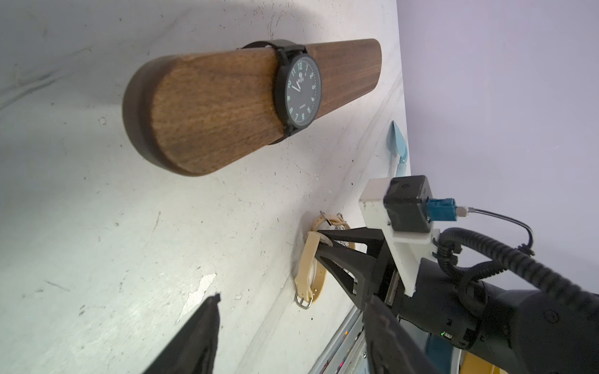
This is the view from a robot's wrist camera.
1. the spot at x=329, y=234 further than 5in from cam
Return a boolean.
True
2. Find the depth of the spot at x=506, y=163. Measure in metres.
Approximately 0.582m
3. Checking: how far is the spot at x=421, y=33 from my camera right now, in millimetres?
Approximately 605mm
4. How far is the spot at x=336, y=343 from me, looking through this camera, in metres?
Approximately 0.357m
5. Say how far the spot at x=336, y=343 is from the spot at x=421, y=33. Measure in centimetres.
Approximately 68.2cm
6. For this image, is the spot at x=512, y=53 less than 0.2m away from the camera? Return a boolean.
False
